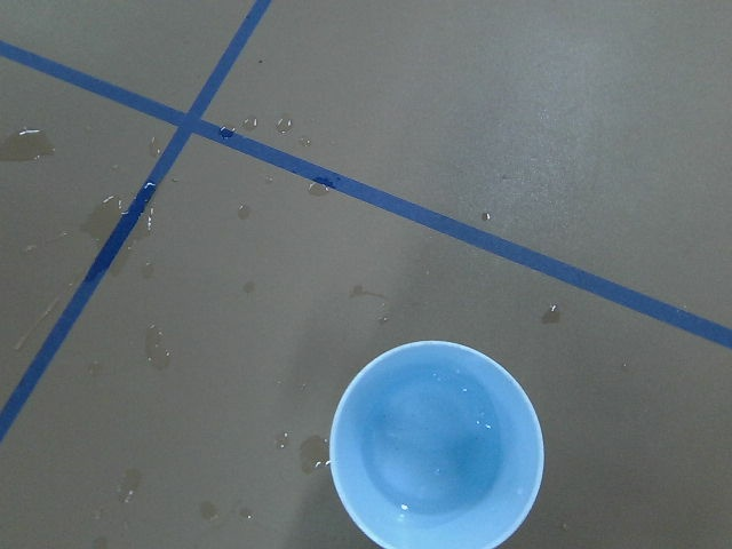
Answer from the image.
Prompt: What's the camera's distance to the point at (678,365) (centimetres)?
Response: Looks like 27.0 centimetres.

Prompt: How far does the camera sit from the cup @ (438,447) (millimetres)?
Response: 261 millimetres.

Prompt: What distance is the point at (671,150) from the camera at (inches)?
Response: It's roughly 11.9 inches from the lens.

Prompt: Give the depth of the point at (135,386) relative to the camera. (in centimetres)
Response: 28.6 centimetres, roughly.

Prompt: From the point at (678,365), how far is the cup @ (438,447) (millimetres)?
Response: Just about 131 millimetres.

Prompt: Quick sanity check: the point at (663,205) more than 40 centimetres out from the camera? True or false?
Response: false

